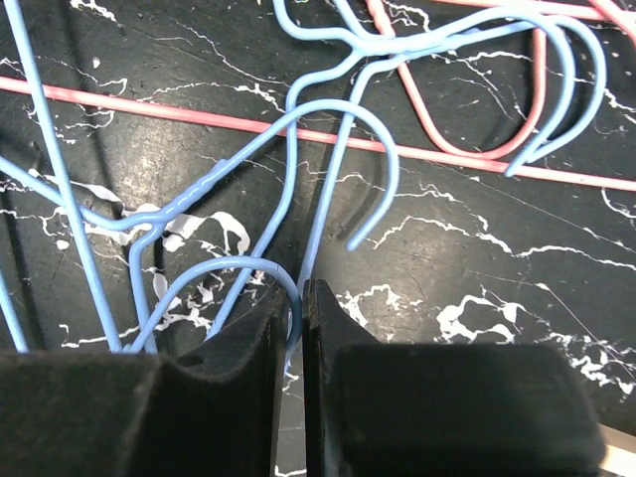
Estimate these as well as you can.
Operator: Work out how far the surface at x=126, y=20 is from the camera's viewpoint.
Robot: 14.5 cm
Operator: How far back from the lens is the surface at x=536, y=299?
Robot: 18.5 cm
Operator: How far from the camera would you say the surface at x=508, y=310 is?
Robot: 18.5 cm
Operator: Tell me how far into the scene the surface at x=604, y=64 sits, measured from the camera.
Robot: 16.2 cm
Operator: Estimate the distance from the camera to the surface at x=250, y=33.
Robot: 15.1 cm
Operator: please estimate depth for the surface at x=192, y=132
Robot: 15.5 cm
